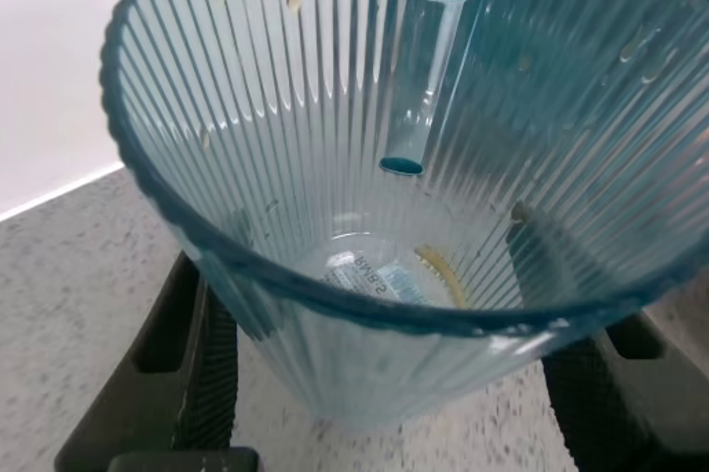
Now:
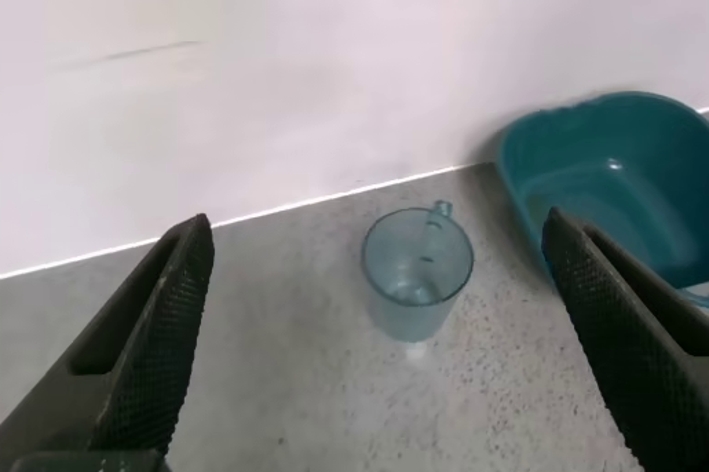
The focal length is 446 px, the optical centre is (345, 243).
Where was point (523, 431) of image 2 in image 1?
[537, 409]
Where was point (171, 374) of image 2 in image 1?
on the gripper
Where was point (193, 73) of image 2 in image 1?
out of view
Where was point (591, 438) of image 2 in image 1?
hidden
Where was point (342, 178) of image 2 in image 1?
hidden
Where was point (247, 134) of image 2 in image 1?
out of view
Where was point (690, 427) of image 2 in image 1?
on the gripper
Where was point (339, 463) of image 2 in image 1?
out of view
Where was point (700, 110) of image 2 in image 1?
out of view
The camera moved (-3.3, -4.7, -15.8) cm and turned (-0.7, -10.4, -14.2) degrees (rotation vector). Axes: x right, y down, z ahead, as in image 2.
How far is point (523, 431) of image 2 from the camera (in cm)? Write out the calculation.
Match in image 1: (537, 409)
Lens distortion: small
Without the rotation = (537, 409) rotated by (0.7, 10.4, 14.2) degrees = (587, 474)
Shift in x = 587 - 523 = 64 px
Pixels from centre = 587 - 345 = 242 px
Depth = (focal length * move right - pixels from centre * move ahead) / shift = (446 * (-3.3) - 242 * (-15.8)) / 64 = (-1471.8 - (-3823.6)) / 64 = 2351.8 / 64 = 36.7 cm
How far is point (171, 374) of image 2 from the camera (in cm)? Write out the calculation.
Match in image 1: it moves with the camera, so can't triangulate
Estimated depth ≈ 8.8 cm
